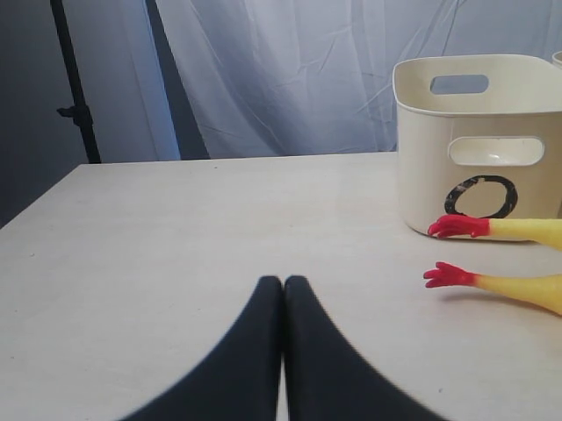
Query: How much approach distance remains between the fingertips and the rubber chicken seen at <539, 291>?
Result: Estimated 20.0 centimeters.
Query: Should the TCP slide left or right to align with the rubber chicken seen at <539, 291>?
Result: Right!
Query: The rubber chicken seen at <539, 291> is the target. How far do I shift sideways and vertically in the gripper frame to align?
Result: Go 20.7 centimeters right and 12.8 centimeters down.
